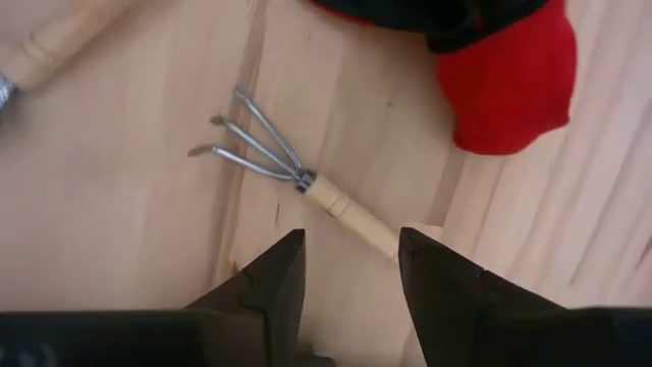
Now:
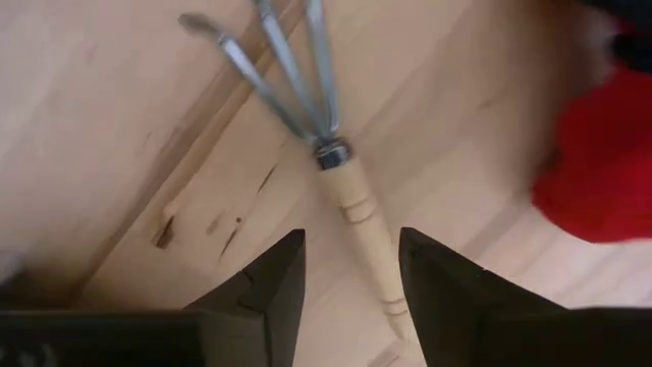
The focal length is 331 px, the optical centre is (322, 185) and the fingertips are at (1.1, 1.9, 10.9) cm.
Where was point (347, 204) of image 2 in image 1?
[328, 206]
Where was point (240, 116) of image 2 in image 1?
[244, 185]
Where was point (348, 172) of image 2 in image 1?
[319, 187]
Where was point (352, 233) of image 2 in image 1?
[341, 222]
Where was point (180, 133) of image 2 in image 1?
[217, 209]
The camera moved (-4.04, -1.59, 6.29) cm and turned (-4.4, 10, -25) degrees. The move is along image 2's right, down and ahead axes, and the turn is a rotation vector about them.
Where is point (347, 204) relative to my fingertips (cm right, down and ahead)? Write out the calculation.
In image 1: (328, 206)
Lens distortion: small
Corrected for the turn = (328, 206) rotated by (4.4, -10, 25) degrees = (268, 169)
Parallax in x = 268 - 347 = -79 px
Pixels from centre = 268 - 322 = -54 px
Depth = (focal length * move right - pixels from centre * move ahead) / parallax = (331 * (-4.04) - (-54) * 6.29) / (-79) = (-1337.24 - (-339.66)) / (-79) = -997.58 / (-79) = 12.6 cm
Right of the camera = (x - centre x) * depth / focal length = (347 - 322) * 12.6 / 331 = 1.0 cm
Down from the camera = (y - centre y) * depth / focal length = (204 - 185) * 12.6 / 331 = 0.7 cm
From the fingertips = (right, down, depth) - fingertips = (1.0, 0.7, 12.6) - (1.1, 1.9, 10.9) = (-0.1, -1.2, 1.7) cm
Would the fingertips close on that exact spot? no
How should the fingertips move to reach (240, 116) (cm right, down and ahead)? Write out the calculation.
In image 1: (244, 185)
Lens distortion: small
Corrected for the turn = (244, 185) rotated by (4.4, -10, 25) degrees = (194, 111)
Parallax in x = 194 - 240 = -46 px
Pixels from centre = 194 - 322 = -128 px
Depth = (focal length * move right - pixels from centre * move ahead) / parallax = (331 * (-4.04) - (-128) * 6.29) / (-46) = (-1337.24 - (-805.12)) / (-46) = -532.12 / (-46) = 11.6 cm
Right of the camera = (x - centre x) * depth / focal length = (240 - 322) * 11.6 / 331 = -2.9 cm
Down from the camera = (y - centre y) * depth / focal length = (116 - 185) * 11.6 / 331 = -2.4 cm
From the fingertips = (right, down, depth) - fingertips = (-2.9, -2.4, 11.6) - (1.1, 1.9, 10.9) = (-4.0, -4.3, 0.7) cm
Would the fingertips close on that exact spot? no
